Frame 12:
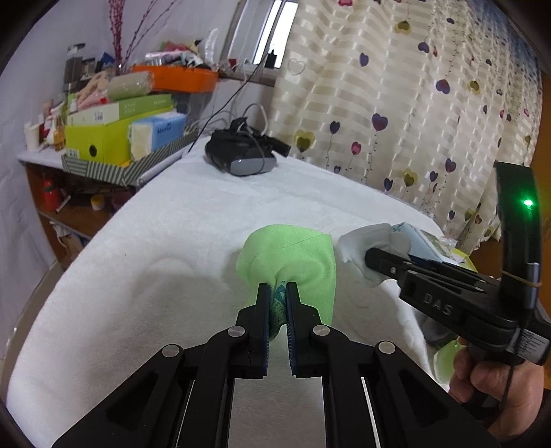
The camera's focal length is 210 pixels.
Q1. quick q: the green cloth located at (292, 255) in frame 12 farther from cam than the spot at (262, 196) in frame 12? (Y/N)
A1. N

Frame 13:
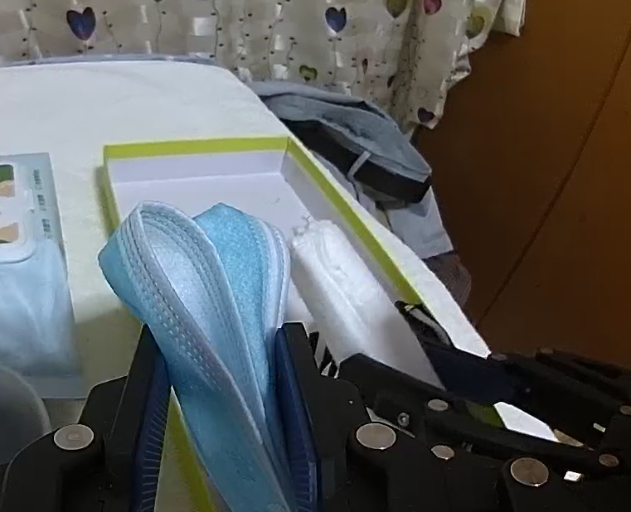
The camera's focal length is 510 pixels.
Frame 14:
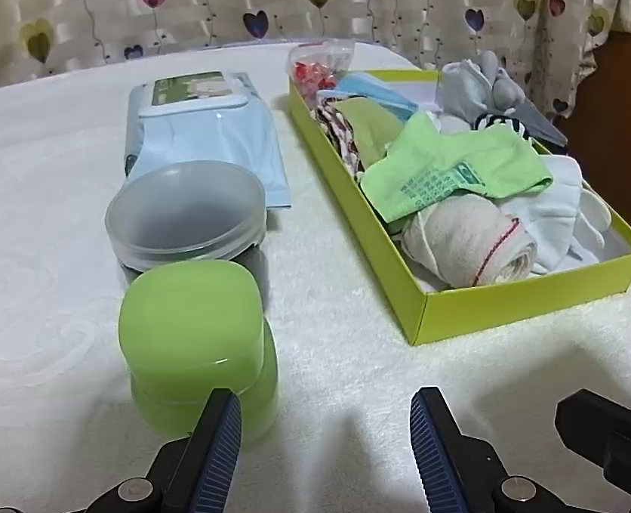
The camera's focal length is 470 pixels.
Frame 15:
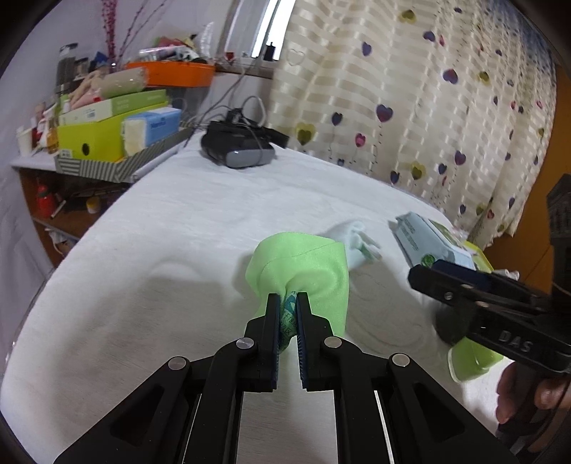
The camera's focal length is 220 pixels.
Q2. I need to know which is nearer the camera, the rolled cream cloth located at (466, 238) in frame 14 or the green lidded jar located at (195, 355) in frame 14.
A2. the green lidded jar

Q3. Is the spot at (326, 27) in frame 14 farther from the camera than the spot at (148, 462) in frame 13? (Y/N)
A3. Y

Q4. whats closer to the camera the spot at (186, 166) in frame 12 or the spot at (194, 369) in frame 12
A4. the spot at (194, 369) in frame 12

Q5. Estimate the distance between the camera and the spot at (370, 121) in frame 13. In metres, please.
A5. 0.810 m

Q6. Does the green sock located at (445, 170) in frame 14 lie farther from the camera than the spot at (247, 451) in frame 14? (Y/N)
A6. Y

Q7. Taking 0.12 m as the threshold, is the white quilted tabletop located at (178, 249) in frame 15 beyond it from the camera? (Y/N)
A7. Y

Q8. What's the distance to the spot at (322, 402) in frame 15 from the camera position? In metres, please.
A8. 0.131 m

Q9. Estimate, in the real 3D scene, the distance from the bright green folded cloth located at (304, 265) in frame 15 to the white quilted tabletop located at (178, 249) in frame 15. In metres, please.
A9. 0.136 m

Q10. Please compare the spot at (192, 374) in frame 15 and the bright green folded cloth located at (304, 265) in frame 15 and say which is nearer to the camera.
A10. the spot at (192, 374) in frame 15

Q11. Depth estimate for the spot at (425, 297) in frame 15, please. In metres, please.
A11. 0.252 m

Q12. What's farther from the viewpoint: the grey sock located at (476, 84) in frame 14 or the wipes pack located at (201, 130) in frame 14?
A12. the grey sock

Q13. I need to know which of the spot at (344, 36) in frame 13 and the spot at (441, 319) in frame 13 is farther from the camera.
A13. the spot at (344, 36) in frame 13

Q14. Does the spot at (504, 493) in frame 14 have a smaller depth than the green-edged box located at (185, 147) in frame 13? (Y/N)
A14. Y

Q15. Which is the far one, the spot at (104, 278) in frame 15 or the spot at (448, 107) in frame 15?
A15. the spot at (448, 107) in frame 15

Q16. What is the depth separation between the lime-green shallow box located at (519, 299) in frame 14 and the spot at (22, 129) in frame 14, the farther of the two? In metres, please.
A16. 0.187 m

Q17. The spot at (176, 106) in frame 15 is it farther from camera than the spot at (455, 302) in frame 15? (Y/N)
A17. Y

